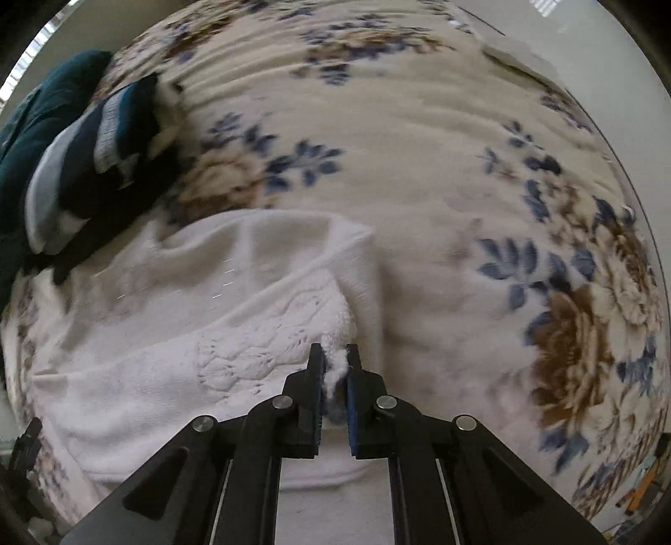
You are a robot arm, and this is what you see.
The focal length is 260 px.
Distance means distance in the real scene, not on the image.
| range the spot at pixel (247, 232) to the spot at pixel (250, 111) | 17.7 centimeters |
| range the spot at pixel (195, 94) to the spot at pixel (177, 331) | 34.7 centimeters |
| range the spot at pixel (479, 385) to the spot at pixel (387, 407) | 15.3 centimeters |
